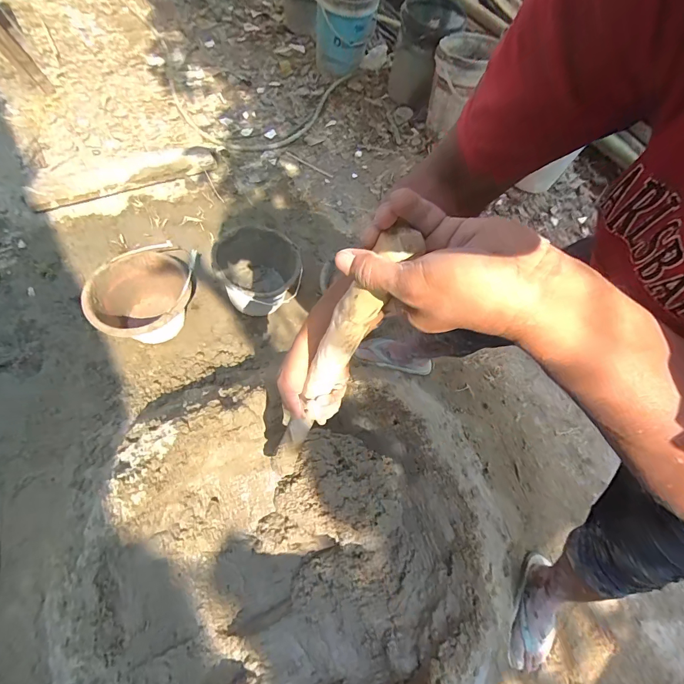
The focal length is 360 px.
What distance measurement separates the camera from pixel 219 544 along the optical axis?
0.91 meters

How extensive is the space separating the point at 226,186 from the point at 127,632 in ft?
5.22

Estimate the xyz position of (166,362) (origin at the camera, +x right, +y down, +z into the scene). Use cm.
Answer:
(-60.1, 6.9, 122.8)

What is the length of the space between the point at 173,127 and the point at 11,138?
76.8cm

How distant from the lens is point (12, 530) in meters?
0.97

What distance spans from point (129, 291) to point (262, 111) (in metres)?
1.30

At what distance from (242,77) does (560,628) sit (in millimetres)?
2870

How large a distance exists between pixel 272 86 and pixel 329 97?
0.35 m

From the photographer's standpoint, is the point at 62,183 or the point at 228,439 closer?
the point at 228,439

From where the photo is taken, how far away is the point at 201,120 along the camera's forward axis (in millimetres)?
1934

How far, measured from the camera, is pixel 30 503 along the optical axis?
100.9 cm

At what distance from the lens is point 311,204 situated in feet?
5.34

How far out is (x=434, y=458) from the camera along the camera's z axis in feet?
2.87

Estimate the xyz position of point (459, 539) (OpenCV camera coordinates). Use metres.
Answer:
(0.266, 0.448, 0.817)

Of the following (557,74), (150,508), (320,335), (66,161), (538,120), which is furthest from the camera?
(66,161)

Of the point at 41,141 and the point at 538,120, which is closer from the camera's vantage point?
the point at 538,120

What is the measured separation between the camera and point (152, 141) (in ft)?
5.98

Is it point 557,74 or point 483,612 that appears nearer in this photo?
point 557,74

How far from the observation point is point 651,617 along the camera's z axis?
3.363ft

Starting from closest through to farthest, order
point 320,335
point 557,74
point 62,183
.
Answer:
point 557,74 → point 320,335 → point 62,183

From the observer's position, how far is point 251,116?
1907 mm

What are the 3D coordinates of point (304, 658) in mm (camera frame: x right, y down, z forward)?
(-84, 705, 800)

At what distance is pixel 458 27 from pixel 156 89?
66.37 inches
